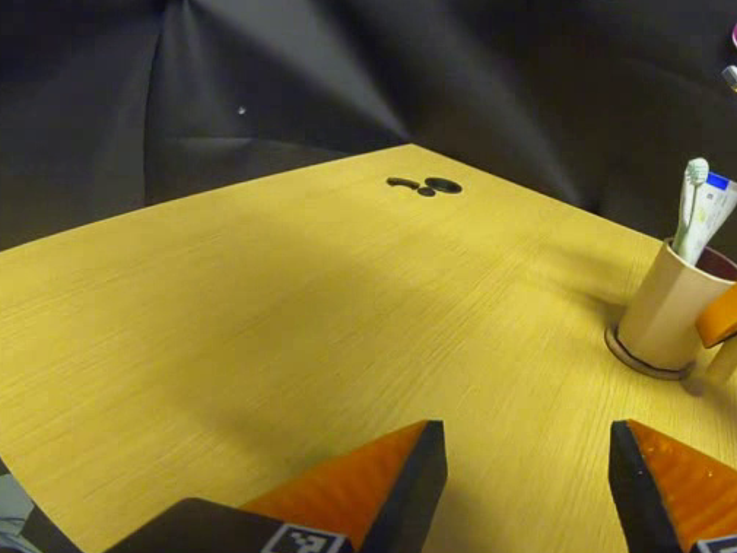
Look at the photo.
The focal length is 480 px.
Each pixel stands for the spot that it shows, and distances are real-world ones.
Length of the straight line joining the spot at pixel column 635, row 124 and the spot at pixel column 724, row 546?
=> about 0.642 meters
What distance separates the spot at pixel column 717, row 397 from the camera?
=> about 0.303 meters
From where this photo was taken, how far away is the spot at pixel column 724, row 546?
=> about 0.059 meters
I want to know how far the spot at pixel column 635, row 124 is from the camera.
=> about 0.537 meters
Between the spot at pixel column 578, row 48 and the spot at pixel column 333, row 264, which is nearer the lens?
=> the spot at pixel column 333, row 264
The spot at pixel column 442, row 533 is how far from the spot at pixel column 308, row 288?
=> about 0.232 meters
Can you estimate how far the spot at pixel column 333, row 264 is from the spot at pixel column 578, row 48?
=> about 0.464 meters
